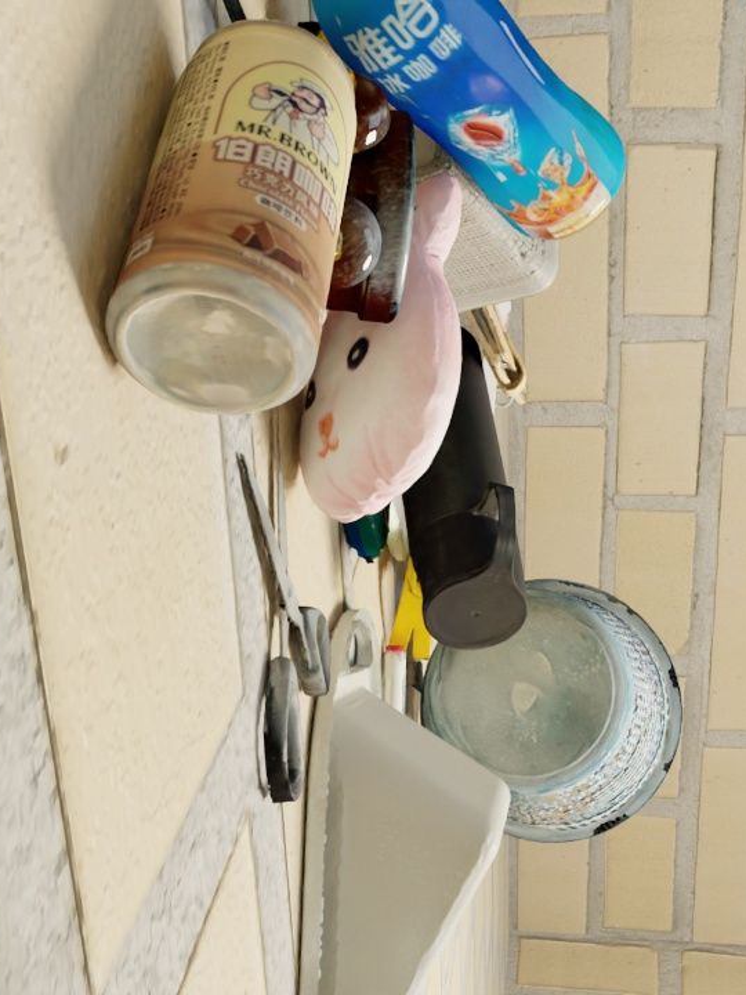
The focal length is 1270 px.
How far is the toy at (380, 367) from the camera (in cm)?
57.7
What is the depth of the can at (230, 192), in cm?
37.4
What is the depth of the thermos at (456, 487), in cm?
78.2
